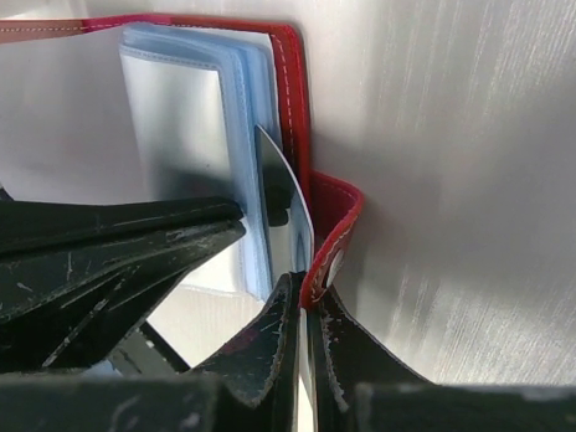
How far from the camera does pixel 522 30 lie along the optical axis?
3.35 inches

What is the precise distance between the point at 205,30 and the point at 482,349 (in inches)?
4.71

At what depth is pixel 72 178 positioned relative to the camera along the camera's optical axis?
21.1 cm

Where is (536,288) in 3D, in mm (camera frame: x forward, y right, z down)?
(105, 56, 16)

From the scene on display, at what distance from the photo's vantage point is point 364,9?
0.108 meters

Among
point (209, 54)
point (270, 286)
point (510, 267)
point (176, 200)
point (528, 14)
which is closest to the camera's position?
point (528, 14)

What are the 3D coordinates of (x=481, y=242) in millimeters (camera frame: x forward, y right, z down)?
(111, 45, 6)

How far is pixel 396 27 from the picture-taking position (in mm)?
104

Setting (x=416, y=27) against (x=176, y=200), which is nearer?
(x=416, y=27)

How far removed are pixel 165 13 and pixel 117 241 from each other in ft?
0.262

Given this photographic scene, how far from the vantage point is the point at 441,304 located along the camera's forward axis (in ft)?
0.424

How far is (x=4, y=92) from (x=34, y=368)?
10.4cm

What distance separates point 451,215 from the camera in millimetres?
114

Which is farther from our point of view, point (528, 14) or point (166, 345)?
point (166, 345)

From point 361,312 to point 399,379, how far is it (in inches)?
3.34

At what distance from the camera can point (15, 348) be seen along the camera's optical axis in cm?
15.5

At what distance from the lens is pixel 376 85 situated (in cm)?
11.5

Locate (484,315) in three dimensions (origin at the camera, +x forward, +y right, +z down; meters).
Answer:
(0.119, 0.050, 0.025)

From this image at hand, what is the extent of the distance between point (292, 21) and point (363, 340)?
83 millimetres

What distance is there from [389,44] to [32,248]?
4.36 inches

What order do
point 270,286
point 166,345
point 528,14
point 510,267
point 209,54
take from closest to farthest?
point 528,14
point 510,267
point 209,54
point 270,286
point 166,345

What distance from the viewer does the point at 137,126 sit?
0.175 metres

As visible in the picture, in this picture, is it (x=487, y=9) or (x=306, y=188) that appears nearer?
(x=487, y=9)
